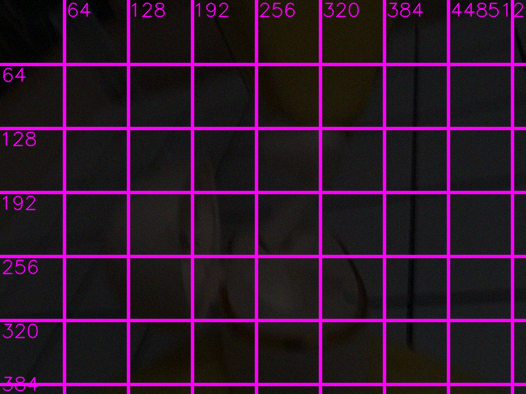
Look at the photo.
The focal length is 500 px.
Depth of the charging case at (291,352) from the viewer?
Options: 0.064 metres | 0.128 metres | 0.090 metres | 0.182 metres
0.064 metres
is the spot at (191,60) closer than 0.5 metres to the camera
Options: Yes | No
No
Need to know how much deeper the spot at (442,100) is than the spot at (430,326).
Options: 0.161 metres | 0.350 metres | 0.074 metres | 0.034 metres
0.161 metres
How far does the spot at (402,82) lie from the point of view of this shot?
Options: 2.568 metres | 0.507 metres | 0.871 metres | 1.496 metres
0.507 metres
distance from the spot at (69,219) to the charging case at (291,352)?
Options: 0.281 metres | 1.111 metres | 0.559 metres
0.559 metres
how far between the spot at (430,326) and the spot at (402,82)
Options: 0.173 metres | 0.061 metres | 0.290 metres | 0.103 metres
0.290 metres
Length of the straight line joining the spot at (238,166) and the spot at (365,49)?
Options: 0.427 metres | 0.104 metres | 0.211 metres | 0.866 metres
0.427 metres
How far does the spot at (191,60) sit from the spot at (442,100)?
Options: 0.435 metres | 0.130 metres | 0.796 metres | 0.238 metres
0.435 metres
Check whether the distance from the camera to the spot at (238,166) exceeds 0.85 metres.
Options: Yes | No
No
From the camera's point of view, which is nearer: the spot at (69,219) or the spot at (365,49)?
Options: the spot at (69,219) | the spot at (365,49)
the spot at (365,49)
